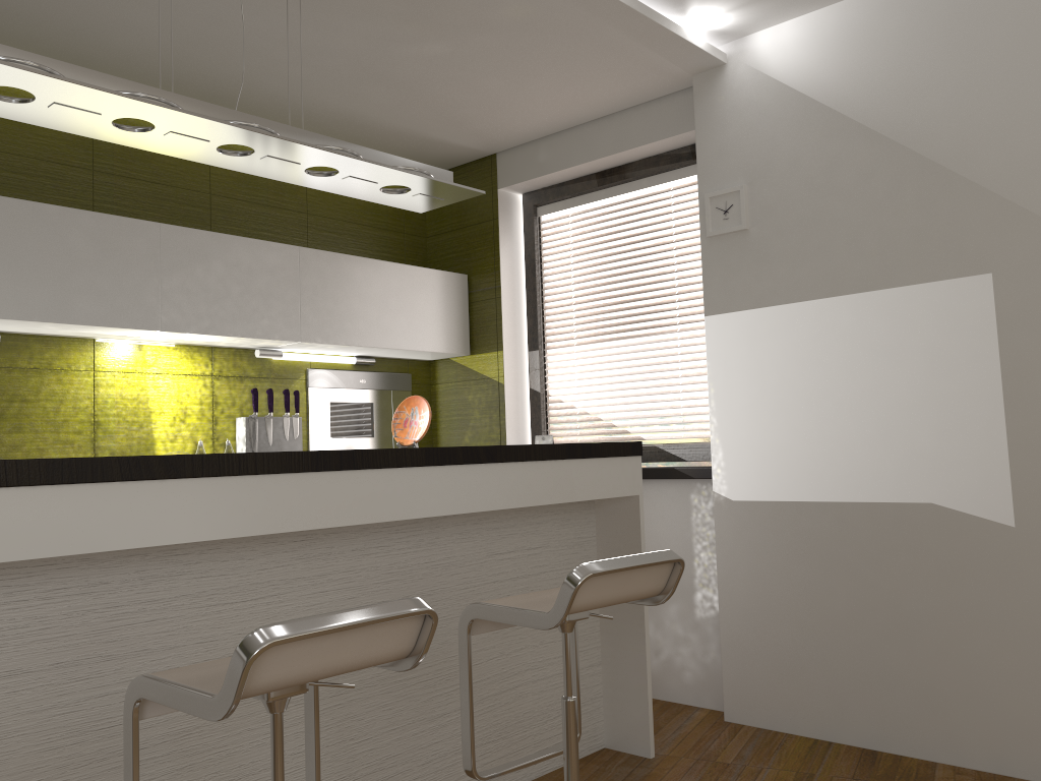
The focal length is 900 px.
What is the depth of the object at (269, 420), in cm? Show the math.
Edges: (270, 388), (269, 445)
True size ≈ 25.8 cm
Size in pixels = √((270 − 269)² + (445 − 388)²) = 57 px
Distance = focal length × true size / size in pixels = 900 × 25.8 / 57 = 407.4 cm
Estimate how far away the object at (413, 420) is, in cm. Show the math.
Edges: (410, 395), (410, 446)
True size ≈ 17.6 cm
Size in pixels = 446 − 395 = 51 px
Distance = focal length × true size / size in pixels = 900 × 17.6 / 51 = 310.6 cm
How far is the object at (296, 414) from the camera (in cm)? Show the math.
Edges: (297, 390), (297, 437)
True size ≈ 22.0 cm
Size in pixels = 437 − 390 = 47 px
Distance = focal length × true size / size in pixels = 900 × 22.0 / 47 = 421.3 cm
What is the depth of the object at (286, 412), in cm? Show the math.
Edges: (286, 388), (286, 441)
True size ≈ 24.4 cm
Size in pixels = 441 − 388 = 53 px
Distance = focal length × true size / size in pixels = 900 × 24.4 / 53 = 414.3 cm
